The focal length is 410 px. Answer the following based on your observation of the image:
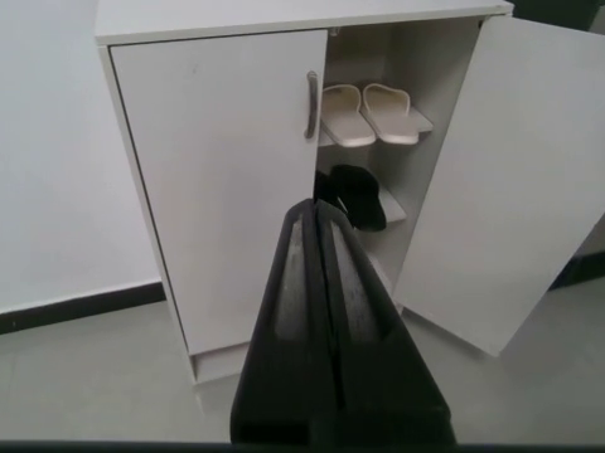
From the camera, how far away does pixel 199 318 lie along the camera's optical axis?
727 mm

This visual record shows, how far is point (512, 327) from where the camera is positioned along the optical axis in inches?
30.29

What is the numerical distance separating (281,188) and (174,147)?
0.17 metres

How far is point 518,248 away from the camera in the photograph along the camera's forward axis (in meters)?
0.68

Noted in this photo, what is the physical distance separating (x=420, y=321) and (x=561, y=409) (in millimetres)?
359

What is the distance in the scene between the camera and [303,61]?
0.48 meters

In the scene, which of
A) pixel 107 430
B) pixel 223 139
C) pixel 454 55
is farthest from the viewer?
pixel 107 430

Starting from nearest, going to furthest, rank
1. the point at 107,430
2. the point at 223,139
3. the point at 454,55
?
the point at 223,139 < the point at 454,55 < the point at 107,430

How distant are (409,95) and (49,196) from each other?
689 mm

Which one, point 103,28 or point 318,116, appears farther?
point 318,116

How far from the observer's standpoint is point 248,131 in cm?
51.2

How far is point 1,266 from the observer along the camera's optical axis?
2.756 feet

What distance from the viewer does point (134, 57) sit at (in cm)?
40.6

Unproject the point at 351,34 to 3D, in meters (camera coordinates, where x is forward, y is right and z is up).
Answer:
(0.769, 0.088, 0.353)

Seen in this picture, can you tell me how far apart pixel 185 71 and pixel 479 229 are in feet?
1.73

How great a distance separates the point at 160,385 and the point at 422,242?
64.5cm

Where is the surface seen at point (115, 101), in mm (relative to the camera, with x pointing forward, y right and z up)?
(424, -196, 131)

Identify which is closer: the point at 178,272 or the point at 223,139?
the point at 223,139

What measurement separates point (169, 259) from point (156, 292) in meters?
0.47

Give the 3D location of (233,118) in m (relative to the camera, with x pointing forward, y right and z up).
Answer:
(0.492, -0.083, 0.128)

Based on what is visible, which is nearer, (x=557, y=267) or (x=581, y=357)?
(x=557, y=267)

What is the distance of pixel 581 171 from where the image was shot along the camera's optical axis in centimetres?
57.3

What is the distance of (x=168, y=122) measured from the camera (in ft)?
1.52
